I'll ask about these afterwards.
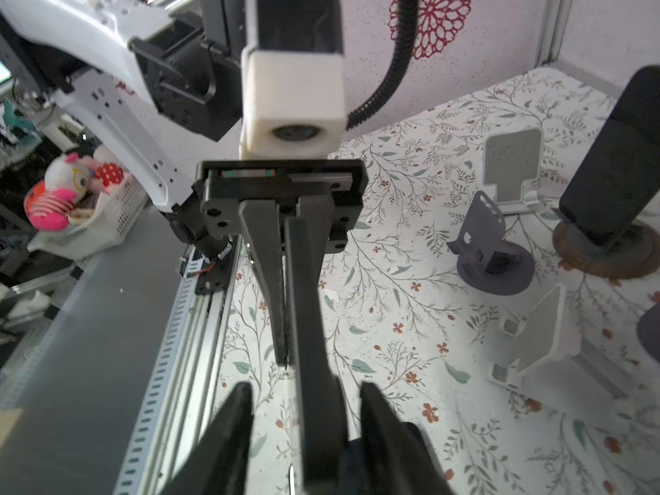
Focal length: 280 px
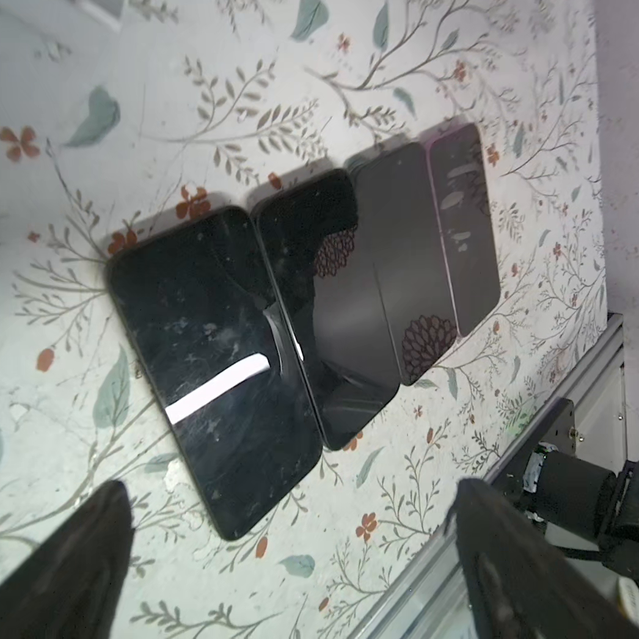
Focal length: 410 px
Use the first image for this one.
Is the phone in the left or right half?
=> right
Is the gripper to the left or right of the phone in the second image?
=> right
